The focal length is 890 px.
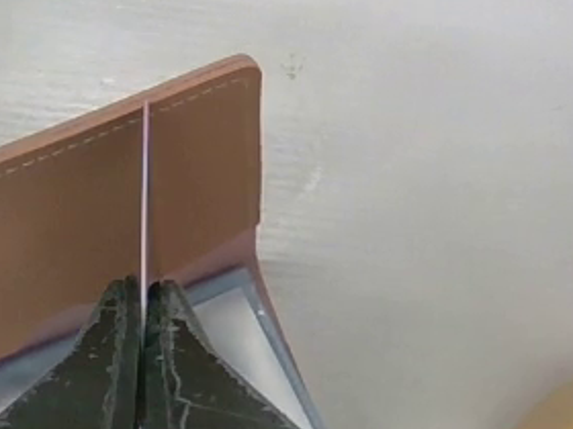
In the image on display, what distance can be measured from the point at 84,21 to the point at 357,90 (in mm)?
79

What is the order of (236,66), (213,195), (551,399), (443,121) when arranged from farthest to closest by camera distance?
(443,121), (551,399), (213,195), (236,66)

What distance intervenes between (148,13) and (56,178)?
98mm

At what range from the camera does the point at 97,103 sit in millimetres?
239

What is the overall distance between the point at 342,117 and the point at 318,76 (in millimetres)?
14

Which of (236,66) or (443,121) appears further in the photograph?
(443,121)

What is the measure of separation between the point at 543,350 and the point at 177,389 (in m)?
0.16

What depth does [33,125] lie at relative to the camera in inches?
9.24

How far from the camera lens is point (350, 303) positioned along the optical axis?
234mm

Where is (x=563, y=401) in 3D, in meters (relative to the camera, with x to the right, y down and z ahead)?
(0.061, 0.042, 0.211)

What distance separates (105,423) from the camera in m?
0.08

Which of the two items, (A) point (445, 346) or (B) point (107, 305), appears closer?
(B) point (107, 305)

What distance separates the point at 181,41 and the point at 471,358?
115 millimetres

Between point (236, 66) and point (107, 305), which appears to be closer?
point (107, 305)

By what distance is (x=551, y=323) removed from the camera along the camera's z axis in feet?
0.79

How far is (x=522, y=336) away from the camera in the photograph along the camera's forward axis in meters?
0.24

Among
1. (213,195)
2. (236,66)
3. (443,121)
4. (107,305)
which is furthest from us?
(443,121)

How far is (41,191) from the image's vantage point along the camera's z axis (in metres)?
0.16

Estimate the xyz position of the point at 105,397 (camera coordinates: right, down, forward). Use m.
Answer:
(-0.019, 0.019, 0.092)

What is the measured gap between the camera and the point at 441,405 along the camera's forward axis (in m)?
0.23

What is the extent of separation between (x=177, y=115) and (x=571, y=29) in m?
0.14

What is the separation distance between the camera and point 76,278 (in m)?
0.19

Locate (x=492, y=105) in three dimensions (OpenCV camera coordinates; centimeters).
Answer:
(5.5, -3.0, 25.3)
